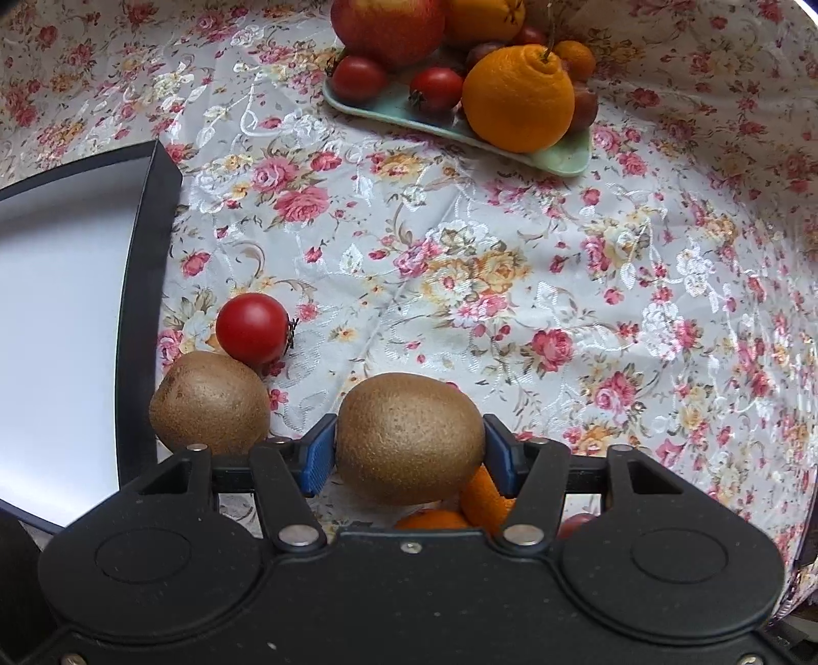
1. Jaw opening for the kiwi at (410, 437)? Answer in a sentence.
The width of the kiwi at (410, 437) is 0.051m.
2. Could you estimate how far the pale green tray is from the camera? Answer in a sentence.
The camera's distance to the pale green tray comes out to 0.224m.
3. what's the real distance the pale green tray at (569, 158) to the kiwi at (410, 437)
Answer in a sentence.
The pale green tray at (569, 158) and the kiwi at (410, 437) are 0.213m apart.
